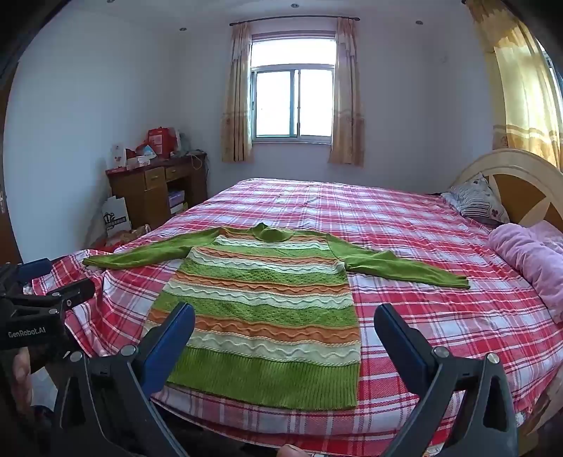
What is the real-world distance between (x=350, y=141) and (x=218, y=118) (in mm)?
1561

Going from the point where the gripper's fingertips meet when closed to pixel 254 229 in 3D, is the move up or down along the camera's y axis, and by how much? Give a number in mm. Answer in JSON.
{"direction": "up", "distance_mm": 79}

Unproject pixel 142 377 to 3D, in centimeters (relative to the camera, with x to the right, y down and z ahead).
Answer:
(-5.3, 5.1, 5.6)

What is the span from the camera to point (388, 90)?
5.593 feet

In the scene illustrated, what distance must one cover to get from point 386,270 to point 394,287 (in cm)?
6.1

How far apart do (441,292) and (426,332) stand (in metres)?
0.155

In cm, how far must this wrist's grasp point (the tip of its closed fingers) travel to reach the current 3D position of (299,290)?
31.4

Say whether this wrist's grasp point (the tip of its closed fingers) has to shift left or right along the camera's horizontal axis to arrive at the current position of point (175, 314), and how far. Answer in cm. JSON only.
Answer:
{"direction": "left", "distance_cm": 5.6}

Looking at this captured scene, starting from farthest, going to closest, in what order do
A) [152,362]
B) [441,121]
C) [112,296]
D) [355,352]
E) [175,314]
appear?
1. [441,121]
2. [112,296]
3. [355,352]
4. [175,314]
5. [152,362]

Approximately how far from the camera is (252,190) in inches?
50.44

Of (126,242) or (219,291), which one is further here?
(126,242)

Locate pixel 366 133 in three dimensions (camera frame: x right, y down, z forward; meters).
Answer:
(0.888, -1.166, 1.976)

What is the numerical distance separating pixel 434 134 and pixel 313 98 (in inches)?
56.59

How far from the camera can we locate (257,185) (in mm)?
1398

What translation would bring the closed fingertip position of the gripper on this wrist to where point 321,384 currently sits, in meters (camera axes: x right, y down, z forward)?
(0.053, 0.165, 0.125)

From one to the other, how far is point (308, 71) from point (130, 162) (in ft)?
6.933

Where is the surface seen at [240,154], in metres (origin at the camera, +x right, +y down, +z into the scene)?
(-0.483, -0.995, 2.271)

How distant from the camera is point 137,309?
0.372m

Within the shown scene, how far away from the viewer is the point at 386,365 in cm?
26.8

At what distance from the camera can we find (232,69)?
6.035 ft

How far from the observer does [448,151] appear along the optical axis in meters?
1.633

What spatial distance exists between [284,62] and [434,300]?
2.681 meters

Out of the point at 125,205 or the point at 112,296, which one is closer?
the point at 112,296

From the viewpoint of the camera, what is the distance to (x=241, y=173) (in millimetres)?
2456

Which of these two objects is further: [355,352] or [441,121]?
[441,121]

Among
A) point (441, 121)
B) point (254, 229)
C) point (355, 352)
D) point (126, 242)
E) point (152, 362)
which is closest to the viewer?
point (152, 362)

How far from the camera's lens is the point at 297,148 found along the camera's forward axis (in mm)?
2236
